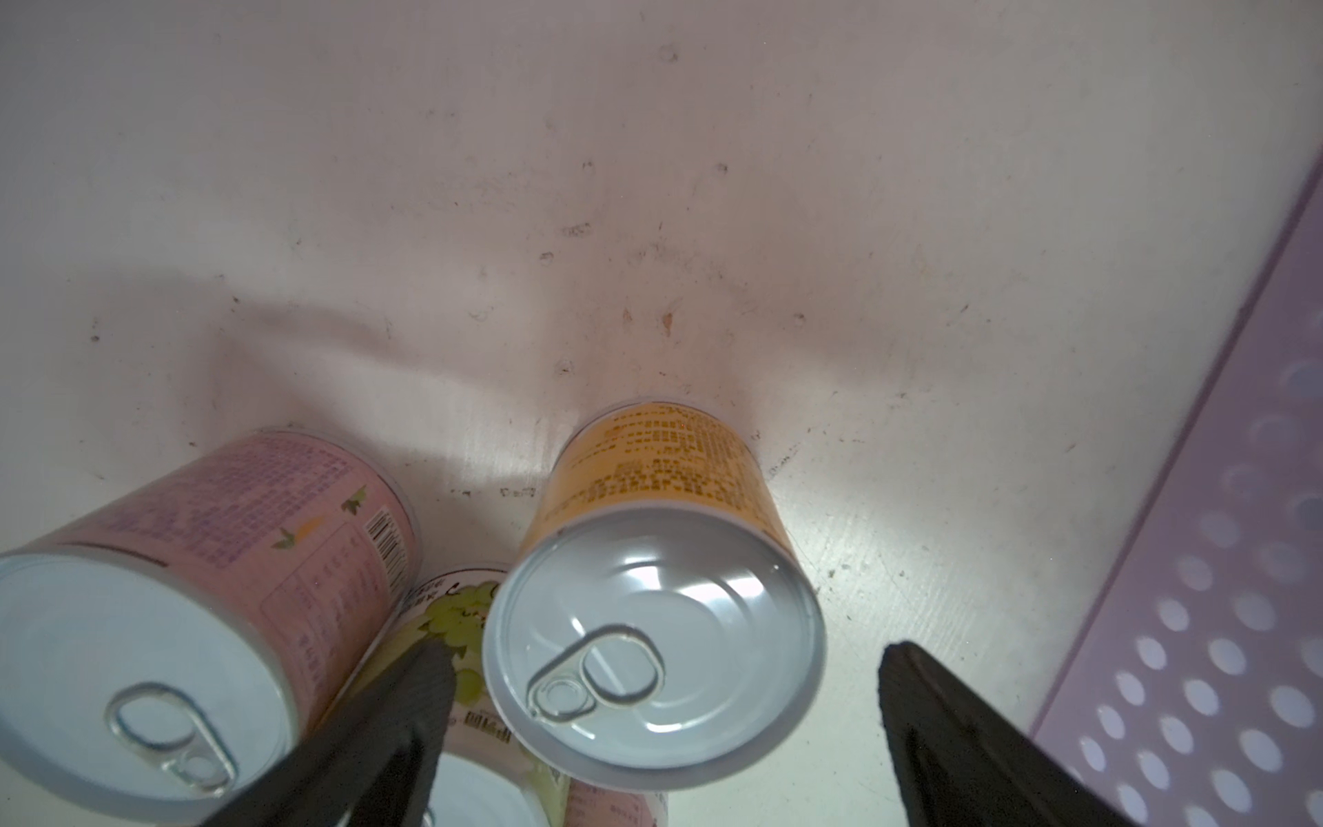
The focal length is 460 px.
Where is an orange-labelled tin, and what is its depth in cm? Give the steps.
Pixel: (654, 637)
Edges: (485, 674), (789, 541)
Size in pixels = √((789 − 485)² + (674 − 541)²) = 332 px
Real size ≈ 7.2 cm
Distance from the camera = focal length × real size / size in pixels = 460 × 7.2 / 332 = 10.0 cm
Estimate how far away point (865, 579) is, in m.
0.169
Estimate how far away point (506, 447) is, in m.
0.151
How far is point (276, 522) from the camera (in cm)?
11.6
